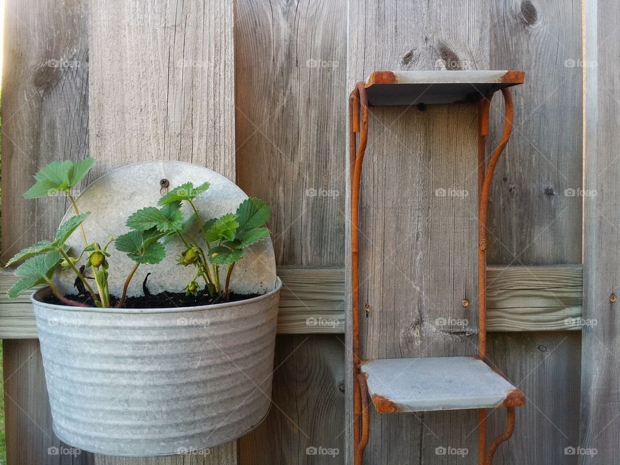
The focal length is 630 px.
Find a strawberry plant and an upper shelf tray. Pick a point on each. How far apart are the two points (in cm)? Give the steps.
Strawberry plant: pixel (140, 239), depth: about 56.6 cm
Upper shelf tray: pixel (435, 86), depth: about 61.3 cm
Offset across the image: about 31.4 cm
Depth offset = 61.3 - 56.6 = 4.7 cm
Straight-line distance = sqrt(offset across the image^2 + depth offset^2) = sqrt(31.4^2 + 4.7^2) = 31.7 cm
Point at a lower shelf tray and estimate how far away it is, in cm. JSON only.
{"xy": [436, 385], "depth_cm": 59.4}
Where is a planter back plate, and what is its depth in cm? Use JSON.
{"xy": [148, 192], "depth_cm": 63.6}
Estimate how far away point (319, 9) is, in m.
0.721
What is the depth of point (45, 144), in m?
0.698
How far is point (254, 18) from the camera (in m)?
0.717
